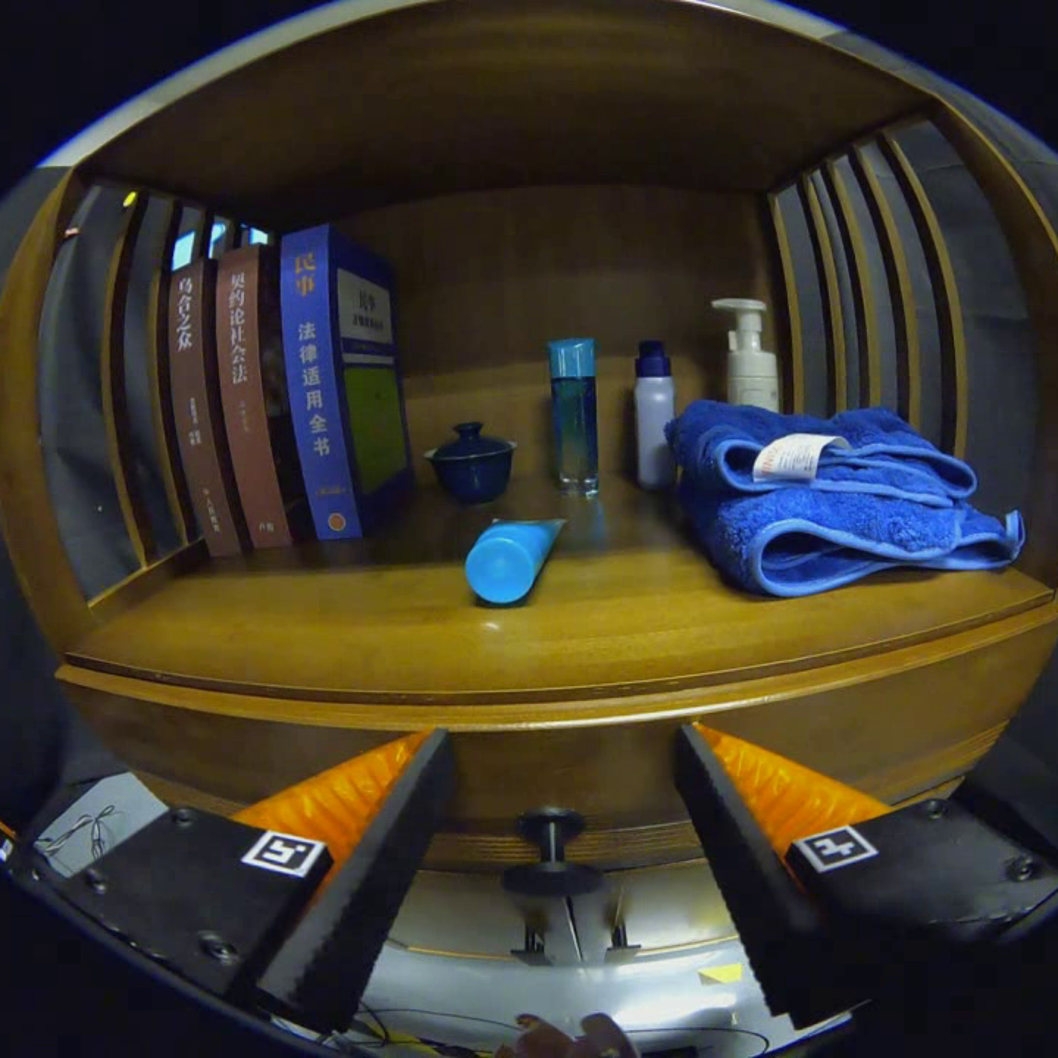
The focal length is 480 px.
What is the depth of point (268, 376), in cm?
28.1
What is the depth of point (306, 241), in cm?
24.1
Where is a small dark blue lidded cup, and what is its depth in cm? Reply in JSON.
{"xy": [470, 460], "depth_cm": 37.6}
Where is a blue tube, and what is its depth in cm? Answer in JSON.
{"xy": [510, 559], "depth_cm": 21.9}
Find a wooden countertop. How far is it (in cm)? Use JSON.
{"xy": [375, 626], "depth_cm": 20.7}
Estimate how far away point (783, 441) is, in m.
0.214
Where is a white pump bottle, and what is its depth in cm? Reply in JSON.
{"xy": [747, 353], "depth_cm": 36.4}
